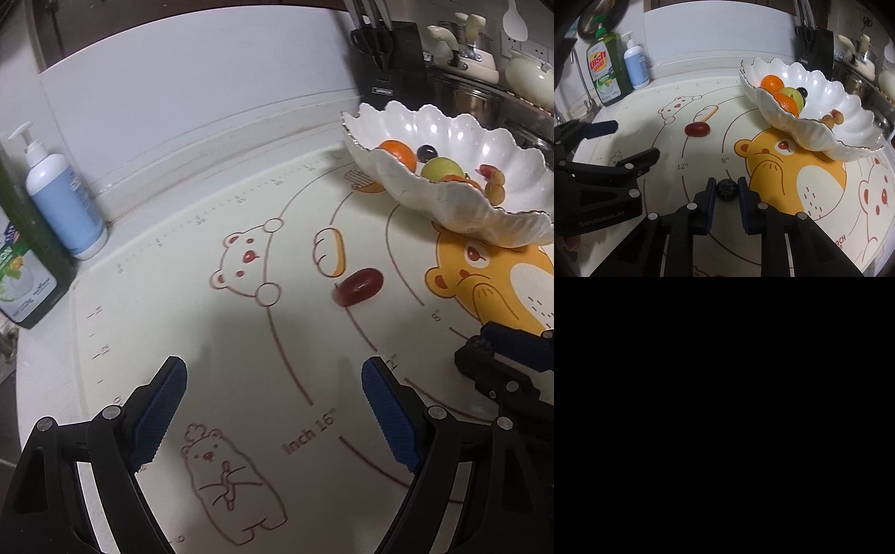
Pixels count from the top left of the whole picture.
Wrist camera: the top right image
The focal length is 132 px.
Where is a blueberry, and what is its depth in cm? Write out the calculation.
Position in the image: (726, 189)
Endpoints: (726, 178), (726, 201)
Span in the image = 201 − 178 = 23 px
Physical span ≈ 2.1 cm
Depth = focal length × physical span / span in the image = 132 × 2.1 / 23 = 12.1 cm
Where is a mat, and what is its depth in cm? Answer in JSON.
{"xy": [703, 102], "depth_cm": 23.5}
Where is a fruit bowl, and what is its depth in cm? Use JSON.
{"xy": [831, 96], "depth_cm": 23.0}
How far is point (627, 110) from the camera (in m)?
0.232
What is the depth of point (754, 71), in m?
0.225
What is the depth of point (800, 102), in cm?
16.8
